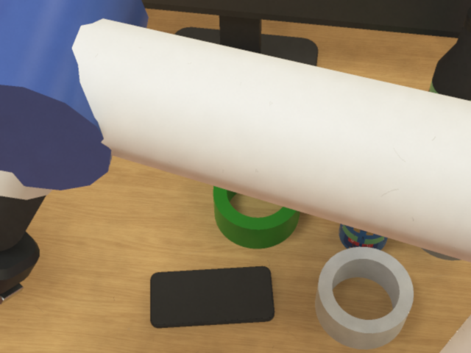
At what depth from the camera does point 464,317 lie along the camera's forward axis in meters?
0.867

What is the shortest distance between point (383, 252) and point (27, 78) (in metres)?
0.589

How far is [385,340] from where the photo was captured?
0.837 meters

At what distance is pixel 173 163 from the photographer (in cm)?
37.0

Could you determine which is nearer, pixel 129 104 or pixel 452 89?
pixel 129 104

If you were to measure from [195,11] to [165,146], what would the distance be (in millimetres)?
648

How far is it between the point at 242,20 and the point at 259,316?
0.396m

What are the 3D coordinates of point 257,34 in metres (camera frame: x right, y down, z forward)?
(0.030, -0.194, 1.012)

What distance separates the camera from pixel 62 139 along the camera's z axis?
0.387 metres

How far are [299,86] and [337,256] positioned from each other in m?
0.543

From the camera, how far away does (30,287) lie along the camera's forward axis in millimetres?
895

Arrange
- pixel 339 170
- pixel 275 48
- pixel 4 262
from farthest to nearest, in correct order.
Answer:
pixel 275 48, pixel 4 262, pixel 339 170

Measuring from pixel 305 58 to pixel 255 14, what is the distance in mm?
147

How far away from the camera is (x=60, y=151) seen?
397 millimetres

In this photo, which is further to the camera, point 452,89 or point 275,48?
point 275,48

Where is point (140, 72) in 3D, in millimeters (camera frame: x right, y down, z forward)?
(-47, -51, 364)

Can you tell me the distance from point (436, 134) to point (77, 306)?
2.136ft

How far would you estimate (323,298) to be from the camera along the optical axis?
2.723 ft

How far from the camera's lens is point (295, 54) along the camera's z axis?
3.585 feet

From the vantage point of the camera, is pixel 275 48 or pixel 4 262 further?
pixel 275 48

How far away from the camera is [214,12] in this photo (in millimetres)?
977

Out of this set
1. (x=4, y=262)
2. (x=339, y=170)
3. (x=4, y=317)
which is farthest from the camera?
(x=4, y=317)

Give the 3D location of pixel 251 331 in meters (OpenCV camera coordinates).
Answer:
(0.018, 0.180, 0.860)
